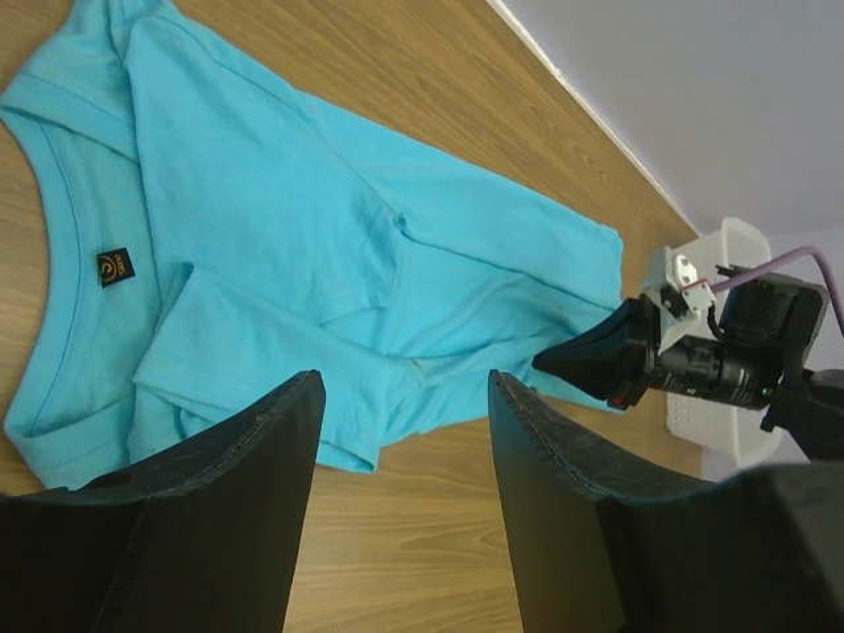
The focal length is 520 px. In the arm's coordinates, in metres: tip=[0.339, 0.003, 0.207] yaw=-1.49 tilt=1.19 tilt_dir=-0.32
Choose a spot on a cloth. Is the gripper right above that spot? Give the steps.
Cloth: at (297, 238)
Spot straight below the gripper: (186, 387)
Gap right in the picture ≈ 0.067 m
Gap up in the picture ≈ 0.099 m
Picture right, in the arm's axes = (cos(yaw), sin(yaw)) = (cos(-1.49), sin(-1.49)) = (0.081, -0.997)
Picture up, in the arm's axes = (-sin(yaw), cos(yaw)) = (0.997, 0.081)
Move = gap right * picture right + gap up * picture up = 0.067 * (0.081, -0.997) + 0.099 * (0.997, 0.081) = (0.104, -0.059) m
New position = tip + move = (0.339, 0.003) + (0.104, -0.059) = (0.443, -0.056) m
Distance to move = sqrt(0.104^2 + (-0.059)^2) = 0.120 m
Lined up (within 0.02 m)? 0.120 >= 0.02, so no
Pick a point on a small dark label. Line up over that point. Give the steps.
Small dark label: at (115, 264)
Spot straight below the gripper: (186, 387)
Gap right in the picture ≈ -0.038 m
Gap up in the picture ≈ 0.063 m
Picture right, in the arm's axes = (cos(yaw), sin(yaw)) = (cos(-1.49), sin(-1.49)) = (0.081, -0.997)
Picture up, in the arm's axes = (-sin(yaw), cos(yaw)) = (0.997, 0.081)
Move = gap right * picture right + gap up * picture up = -0.038 * (0.081, -0.997) + 0.063 * (0.997, 0.081) = (0.060, 0.043) m
New position = tip + move = (0.339, 0.003) + (0.060, 0.043) = (0.399, 0.046) m
Distance to move = sqrt(0.060^2 + 0.043^2) = 0.074 m
Lined up to begin with (within 0.02 m)? 0.074 >= 0.02, so no
